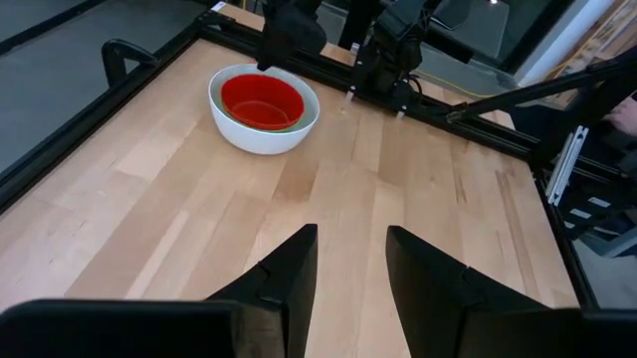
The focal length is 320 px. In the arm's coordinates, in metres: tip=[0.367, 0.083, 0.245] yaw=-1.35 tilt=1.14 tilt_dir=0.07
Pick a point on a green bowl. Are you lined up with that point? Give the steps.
Green bowl: at (294, 123)
Spot straight below the gripper: below the image
Error right in the image ≈ 0.007 m
Error up in the image ≈ 0.325 m
Image right, in the arm's axes = (cos(yaw), sin(yaw)) = (cos(-1.35), sin(-1.35)) = (0.219, -0.976)
Image up, in the arm's axes = (-sin(yaw), cos(yaw)) = (0.976, 0.219)
Move = error right * image right + error up * image up = 0.007 * (0.219, -0.976) + 0.325 * (0.976, 0.219) = (0.319, 0.064) m
New position = tip + move = (0.367, 0.083) + (0.319, 0.064) = (0.686, 0.147) m
Length of the move = sqrt(0.319^2 + 0.064^2) = 0.325 m
Lined up (within 0.02 m)? 0.325 >= 0.02, so no
